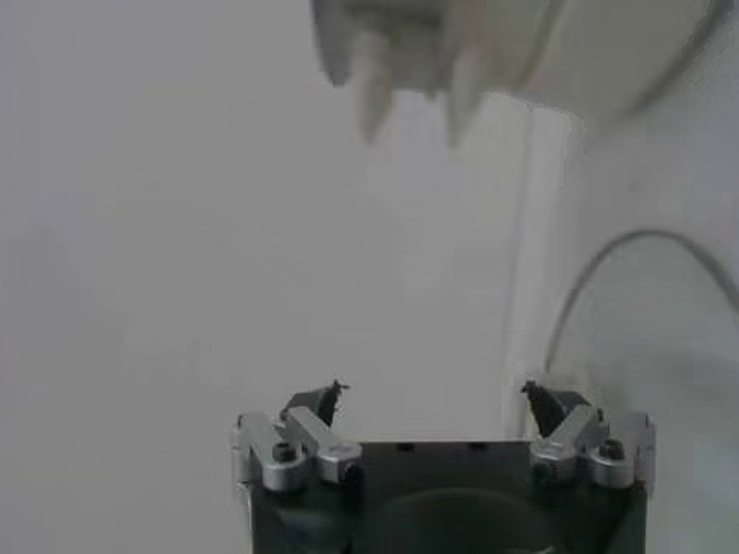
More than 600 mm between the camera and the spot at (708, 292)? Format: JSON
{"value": false}

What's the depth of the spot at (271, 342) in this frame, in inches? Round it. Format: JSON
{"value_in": 25}

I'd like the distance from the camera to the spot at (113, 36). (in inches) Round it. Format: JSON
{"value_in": 26}

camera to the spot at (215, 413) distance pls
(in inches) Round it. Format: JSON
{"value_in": 24}

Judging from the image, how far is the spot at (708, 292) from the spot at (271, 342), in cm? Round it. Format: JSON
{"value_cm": 49}

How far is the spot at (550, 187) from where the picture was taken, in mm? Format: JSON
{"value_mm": 543}

